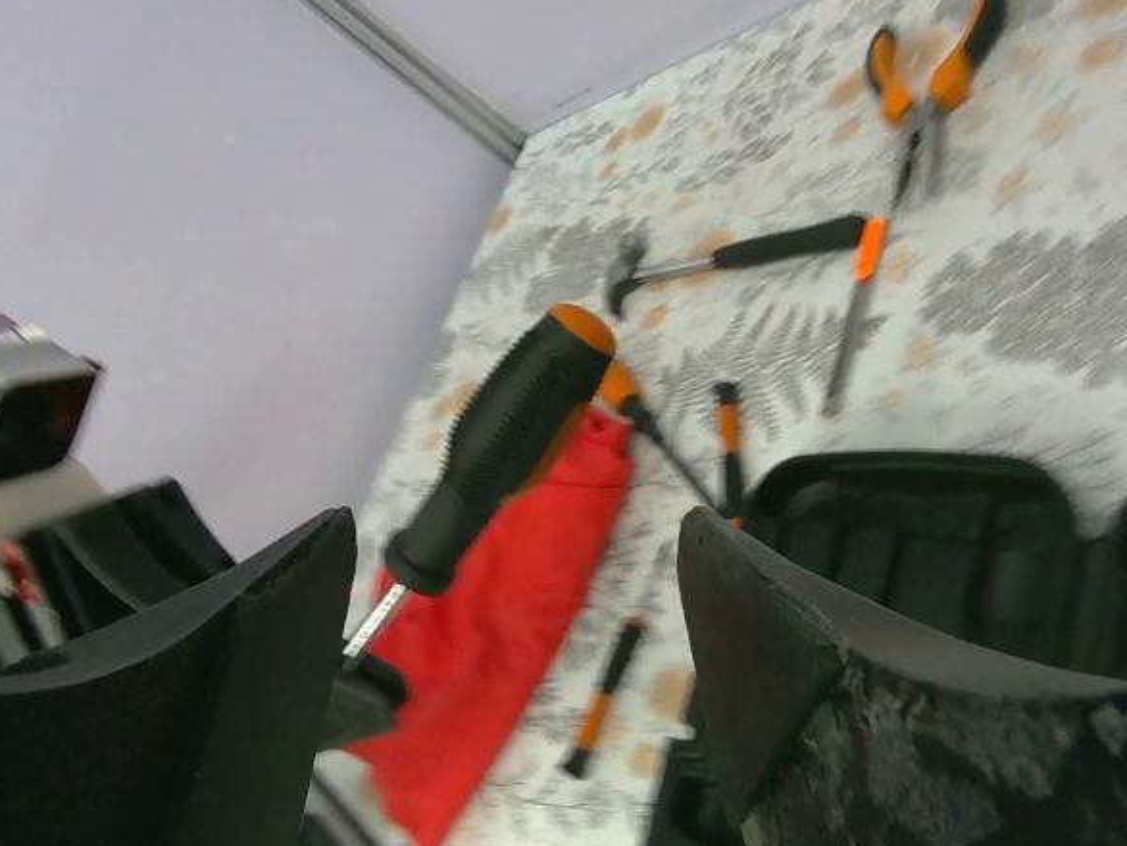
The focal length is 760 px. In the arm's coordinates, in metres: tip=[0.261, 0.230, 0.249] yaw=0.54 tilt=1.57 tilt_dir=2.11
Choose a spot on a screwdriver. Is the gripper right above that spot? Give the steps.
Screwdriver: pixel (522, 416)
Spot straight below the gripper: (1012, 769)
Error right in the picture ≈ -0.018 m
Error up in the picture ≈ 0.052 m
Picture right, in the arm's axes = (cos(yaw), sin(yaw)) = (cos(0.54), sin(0.54)) = (0.858, 0.514)
Picture up, in the arm's axes = (-sin(yaw), cos(yaw)) = (-0.514, 0.858)
Move = error right × picture right + error up × picture up = -0.018 × (0.858, 0.514) + 0.052 × (-0.514, 0.858) = (-0.042, 0.035) m
Goal = tip + move = (0.261, 0.230) + (-0.042, 0.035) = (0.219, 0.265) m
Distance to move = √((-0.042)² + 0.035²) = 0.055 m
Lined up (within 0.02 m)? 0.055 ≥ 0.02, so no
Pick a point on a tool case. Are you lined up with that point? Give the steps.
Tool case: pixel (962, 541)
Spot straight below the gripper: (1012, 769)
Error right in the picture ≈ 0.020 m, ignoring height (the point only appears left of the landing spot because of the viewpoint)
Error up in the picture ≈ 0.081 m
Picture right, in the arm's axes = (cos(yaw), sin(yaw)) = (cos(0.54), sin(0.54)) = (0.858, 0.514)
Picture up, in the arm's axes = (-sin(yaw), cos(yaw)) = (-0.514, 0.858)
Move = error right × picture right + error up × picture up = 0.020 × (0.858, 0.514) + 0.081 × (-0.514, 0.858) = (-0.024, 0.080) m
Goal = tip + move = (0.261, 0.230) + (-0.024, 0.080) = (0.237, 0.310) m
Distance to move = √((-0.024)² + 0.080²) = 0.084 m
Lined up (within 0.02 m)? 0.084 ≥ 0.02, so no
